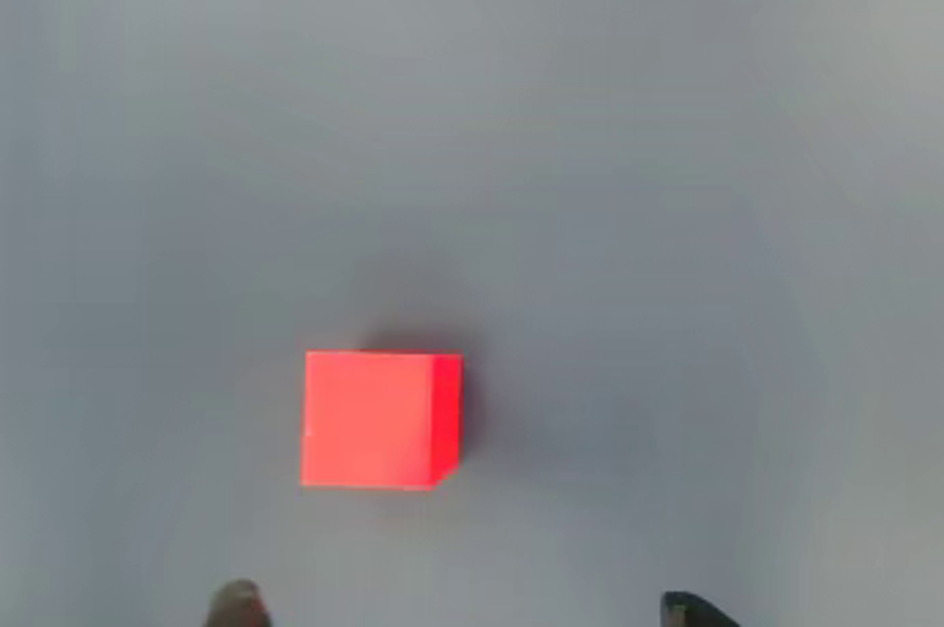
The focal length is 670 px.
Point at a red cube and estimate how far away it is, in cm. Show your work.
Pixel: (377, 418)
Endpoints: (383, 350), (383, 489)
Apparent span = 489 − 350 = 139 px
Physical span ≈ 3.1 cm
Distance = focal length × physical span / apparent span = 670 × 3.1 / 139 = 14.9 cm
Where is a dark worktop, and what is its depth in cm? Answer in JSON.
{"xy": [912, 189], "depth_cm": 16.1}
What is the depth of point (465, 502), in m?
0.173
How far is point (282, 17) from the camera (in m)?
0.170
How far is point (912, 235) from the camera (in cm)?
16.1
